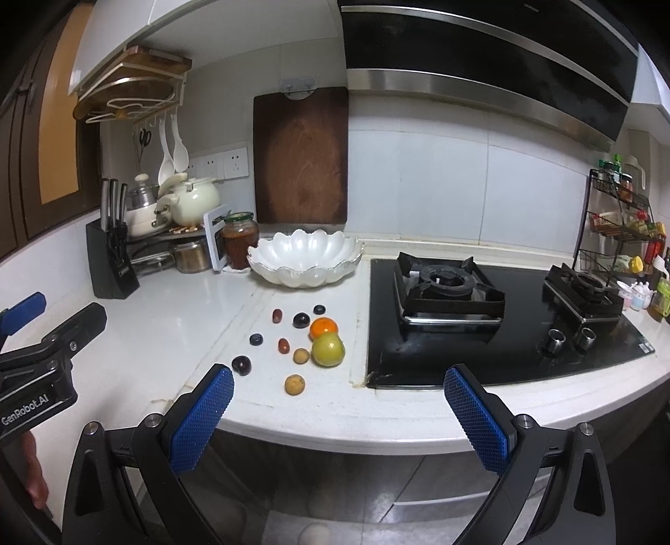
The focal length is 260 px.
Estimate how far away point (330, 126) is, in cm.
58.0
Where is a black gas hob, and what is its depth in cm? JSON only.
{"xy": [405, 354], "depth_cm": 36.8}
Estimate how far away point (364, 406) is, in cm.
29.6
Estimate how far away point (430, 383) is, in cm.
31.5
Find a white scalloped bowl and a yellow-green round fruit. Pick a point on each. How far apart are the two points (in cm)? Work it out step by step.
White scalloped bowl: at (301, 260), depth ≈ 69.4 cm
Yellow-green round fruit: at (326, 349), depth ≈ 34.0 cm
Gap in the image plane ≈ 17.9 cm
Depth gap = 69.4 − 34.0 = 35.4 cm
Total distance = √(gap in the image plane² + depth gap²) = √(17.9² + 35.4²) = 39.7 cm
